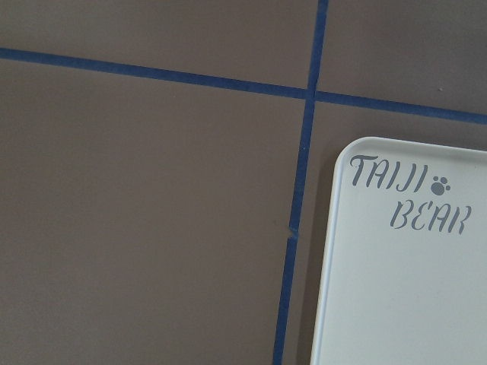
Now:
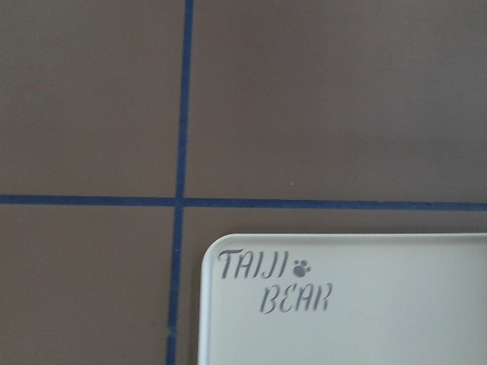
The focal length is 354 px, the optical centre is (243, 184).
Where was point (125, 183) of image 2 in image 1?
[254, 67]
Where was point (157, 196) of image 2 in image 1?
[288, 85]
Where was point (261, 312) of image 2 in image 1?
[391, 226]
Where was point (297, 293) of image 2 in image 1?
[432, 211]
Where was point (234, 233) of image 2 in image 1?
[373, 136]
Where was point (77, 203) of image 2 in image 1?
[200, 83]
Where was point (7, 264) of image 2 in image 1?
[123, 142]
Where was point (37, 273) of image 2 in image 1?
[154, 156]
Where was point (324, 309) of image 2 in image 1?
[460, 233]
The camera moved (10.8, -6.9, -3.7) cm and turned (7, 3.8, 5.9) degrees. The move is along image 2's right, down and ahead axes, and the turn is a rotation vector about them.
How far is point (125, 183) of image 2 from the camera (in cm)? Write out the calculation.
Match in image 1: (254, 67)
Lens distortion: small
Without the rotation = (254, 67) rotated by (-7, -3.8, -5.9) degrees = (221, 114)
Disparity in x = 221 - 125 = 96 px
Pixels from centre = 221 - 243 = -22 px
Depth = (focal length × move right - pixels from centre × move ahead) / disparity = (354 × 10.8 - (-22) × (-3.7)) / 96 = (3823.2 - 81.4) / 96 = 3741.8 / 96 = 39.0 cm
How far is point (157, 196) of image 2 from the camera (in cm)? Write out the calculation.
Match in image 1: (288, 85)
Lens distortion: small
Without the rotation = (288, 85) rotated by (-7, -3.8, -5.9) degrees = (256, 128)
Disparity in x = 256 - 157 = 99 px
Pixels from centre = 256 - 243 = 13 px
Depth = (focal length × move right - pixels from centre × move ahead) / disparity = (354 × 10.8 - 13 × (-3.7)) / 99 = (3823.2 - (-48.1)) / 99 = 3871.3 / 99 = 39.1 cm
